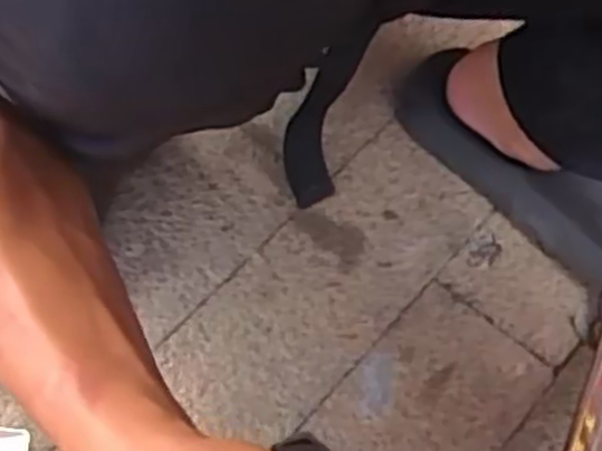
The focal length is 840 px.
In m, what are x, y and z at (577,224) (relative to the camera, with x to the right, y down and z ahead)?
(0.180, 0.002, 0.606)

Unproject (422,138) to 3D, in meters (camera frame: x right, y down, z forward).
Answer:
(0.085, -0.062, 0.651)

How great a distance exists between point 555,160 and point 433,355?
0.148 meters

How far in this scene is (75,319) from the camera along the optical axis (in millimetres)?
293

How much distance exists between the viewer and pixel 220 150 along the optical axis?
24.13 inches

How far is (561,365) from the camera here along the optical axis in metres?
0.584

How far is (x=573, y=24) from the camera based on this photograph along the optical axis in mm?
523

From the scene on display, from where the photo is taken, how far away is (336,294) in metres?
0.576

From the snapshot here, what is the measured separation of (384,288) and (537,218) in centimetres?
11.8

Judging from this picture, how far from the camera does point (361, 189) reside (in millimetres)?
628

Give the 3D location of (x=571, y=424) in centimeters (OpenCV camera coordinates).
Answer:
(16.6, 12.7, 56.0)

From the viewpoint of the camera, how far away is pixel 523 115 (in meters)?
0.584

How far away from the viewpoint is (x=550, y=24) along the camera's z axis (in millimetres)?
541

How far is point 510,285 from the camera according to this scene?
610 millimetres
